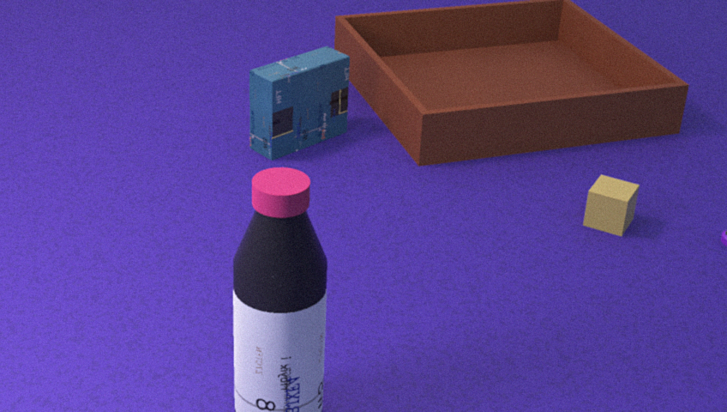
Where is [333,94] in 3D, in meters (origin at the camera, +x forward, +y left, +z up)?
(0.979, 0.026, 0.095)

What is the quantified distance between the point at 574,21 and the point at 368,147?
0.318m

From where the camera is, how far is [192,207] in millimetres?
887

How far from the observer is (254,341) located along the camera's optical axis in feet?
2.023

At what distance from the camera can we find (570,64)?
116.2cm

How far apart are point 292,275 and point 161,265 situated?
242mm

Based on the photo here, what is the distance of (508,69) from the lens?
1.143 m

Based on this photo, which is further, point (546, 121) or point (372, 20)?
point (372, 20)

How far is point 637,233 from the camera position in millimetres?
882

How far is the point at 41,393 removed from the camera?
0.687 m

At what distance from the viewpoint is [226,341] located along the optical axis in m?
0.741

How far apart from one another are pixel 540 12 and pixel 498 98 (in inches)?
6.32

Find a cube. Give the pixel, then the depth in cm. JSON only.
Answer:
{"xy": [610, 205], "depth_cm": 87.0}

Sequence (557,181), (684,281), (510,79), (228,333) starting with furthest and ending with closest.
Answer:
1. (510,79)
2. (557,181)
3. (684,281)
4. (228,333)

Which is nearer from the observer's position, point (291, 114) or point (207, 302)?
point (207, 302)

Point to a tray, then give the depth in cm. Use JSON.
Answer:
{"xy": [502, 71], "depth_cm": 113.9}

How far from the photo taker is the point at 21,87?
106.3 cm

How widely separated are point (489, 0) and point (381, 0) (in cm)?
12.6

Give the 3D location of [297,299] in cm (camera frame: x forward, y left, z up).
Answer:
(60.2, 3.5, -4.9)
